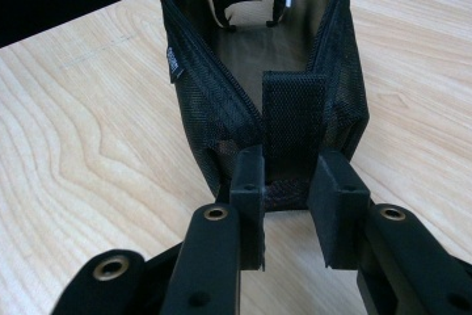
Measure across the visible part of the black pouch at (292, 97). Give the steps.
Real size ≈ 6.7 cm
Endpoints: (182, 109), (363, 91)
Size in pixels = √((363 − 182)² + (109 − 91)²) = 182 px
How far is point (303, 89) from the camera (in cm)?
8.0
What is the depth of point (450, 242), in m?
0.134
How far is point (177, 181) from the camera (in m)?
0.165
